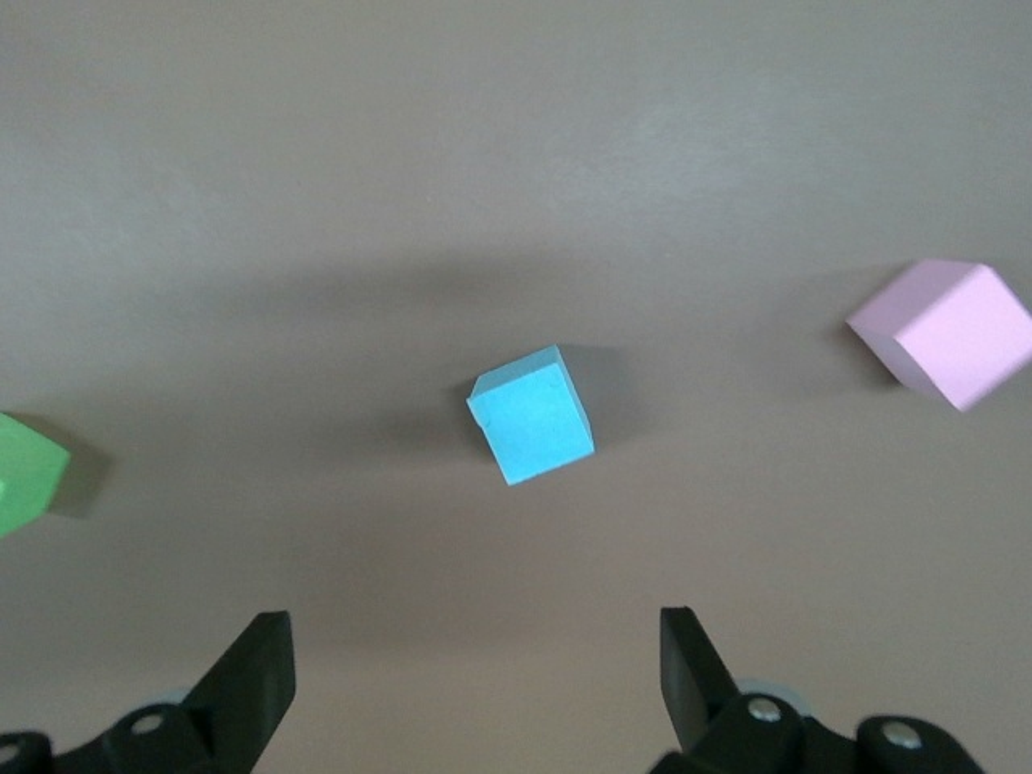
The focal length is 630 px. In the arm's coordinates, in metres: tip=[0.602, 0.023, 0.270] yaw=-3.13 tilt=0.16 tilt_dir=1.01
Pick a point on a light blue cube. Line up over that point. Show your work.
Light blue cube: at (532, 416)
Going straight down, the gripper lands at: (529, 398)
Error right in the image ≈ 0.002 m
Error up in the image ≈ -0.011 m
Image right, in the arm's axes = (cos(yaw), sin(yaw)) = (cos(-3.13), sin(-3.13)) = (-1.000, -0.012)
Image up, in the arm's axes = (-sin(yaw), cos(yaw)) = (0.012, -1.000)
Move = error right × image right + error up × image up = 0.002 × (-1.000, -0.012) + (-0.011) × (0.012, -1.000) = (-0.002, 0.011) m
New position = tip + move = (0.602, 0.023) + (-0.002, 0.011) = (0.600, 0.034) m
Distance to move = √((-0.002)² + 0.011²) = 0.011 m
Already lined up (within 0.02 m)? 0.011 < 0.02, so yes
